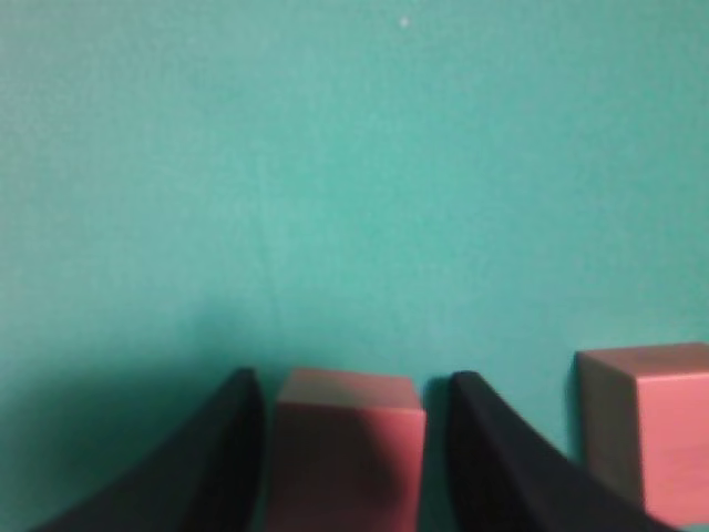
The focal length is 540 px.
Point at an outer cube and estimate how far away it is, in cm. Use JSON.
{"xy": [348, 429], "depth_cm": 10.6}
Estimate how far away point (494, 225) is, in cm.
13.2
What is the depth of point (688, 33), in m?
0.13
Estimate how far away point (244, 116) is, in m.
0.13
